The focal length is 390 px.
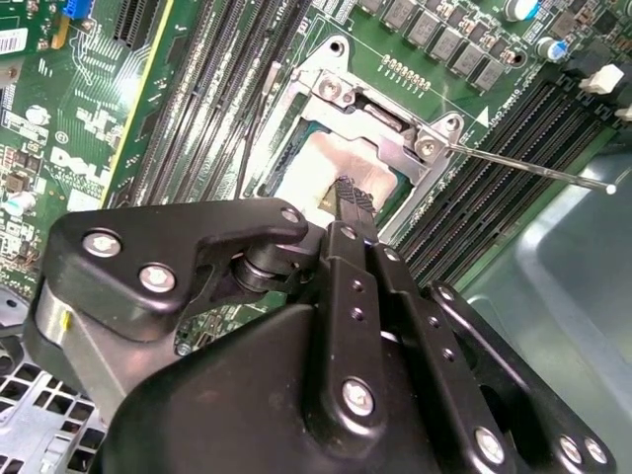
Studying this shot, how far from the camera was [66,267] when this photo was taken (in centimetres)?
6.5

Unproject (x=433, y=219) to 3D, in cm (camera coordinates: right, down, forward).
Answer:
(5.4, -0.7, 18.0)

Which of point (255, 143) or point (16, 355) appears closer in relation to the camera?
point (255, 143)

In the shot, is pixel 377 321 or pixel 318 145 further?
pixel 318 145

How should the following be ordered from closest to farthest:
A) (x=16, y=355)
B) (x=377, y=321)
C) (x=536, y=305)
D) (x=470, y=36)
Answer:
(x=377, y=321) → (x=470, y=36) → (x=536, y=305) → (x=16, y=355)

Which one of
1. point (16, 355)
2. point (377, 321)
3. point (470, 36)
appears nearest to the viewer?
point (377, 321)

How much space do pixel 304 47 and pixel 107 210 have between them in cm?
10.1

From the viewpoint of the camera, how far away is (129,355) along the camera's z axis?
6.6 centimetres

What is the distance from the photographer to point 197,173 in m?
0.169

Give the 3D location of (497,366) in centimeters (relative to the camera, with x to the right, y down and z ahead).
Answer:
(4.7, 3.4, 10.0)

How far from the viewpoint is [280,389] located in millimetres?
65

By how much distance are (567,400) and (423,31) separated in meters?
0.139

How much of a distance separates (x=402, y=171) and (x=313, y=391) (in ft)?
0.386

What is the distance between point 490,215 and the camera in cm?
17.9

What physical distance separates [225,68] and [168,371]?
12.2cm

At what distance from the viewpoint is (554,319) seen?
0.507 feet

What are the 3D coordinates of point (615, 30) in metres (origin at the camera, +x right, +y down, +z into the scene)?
(0.110, -0.075, 0.142)

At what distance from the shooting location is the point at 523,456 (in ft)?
0.270

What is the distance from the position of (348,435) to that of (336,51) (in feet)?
0.437

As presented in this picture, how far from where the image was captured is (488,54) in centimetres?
14.4

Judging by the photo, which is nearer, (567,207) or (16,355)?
(567,207)

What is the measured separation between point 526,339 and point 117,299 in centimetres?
15.9

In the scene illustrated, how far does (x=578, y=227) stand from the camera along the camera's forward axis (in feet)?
0.547
